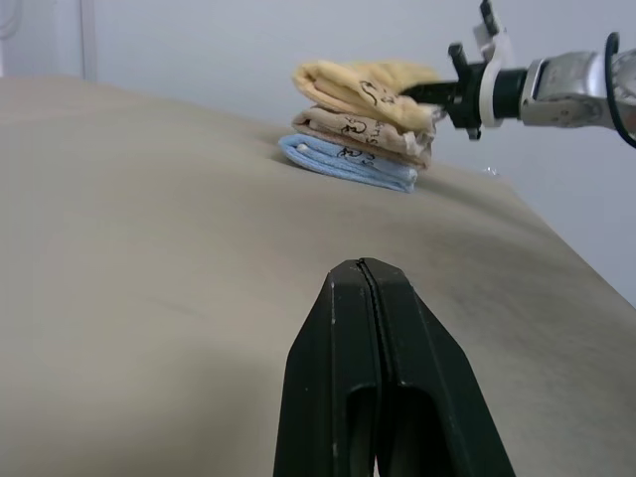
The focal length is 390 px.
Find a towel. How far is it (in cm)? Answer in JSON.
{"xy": [325, 158], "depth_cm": 42.8}
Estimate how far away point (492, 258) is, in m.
0.31
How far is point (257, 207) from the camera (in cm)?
30.4
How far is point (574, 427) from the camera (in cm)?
16.3
